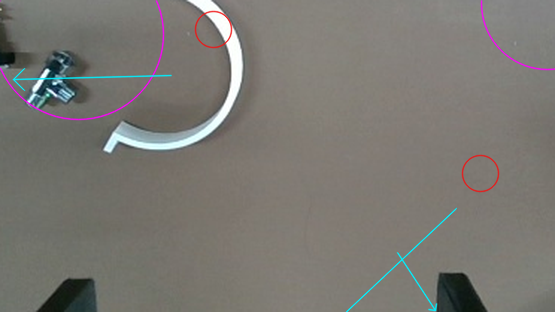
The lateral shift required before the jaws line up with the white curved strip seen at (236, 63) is 6 cm to the left.
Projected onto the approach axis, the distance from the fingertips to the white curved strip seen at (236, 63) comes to 38 cm.
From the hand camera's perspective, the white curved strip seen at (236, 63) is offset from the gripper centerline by 4 cm up.
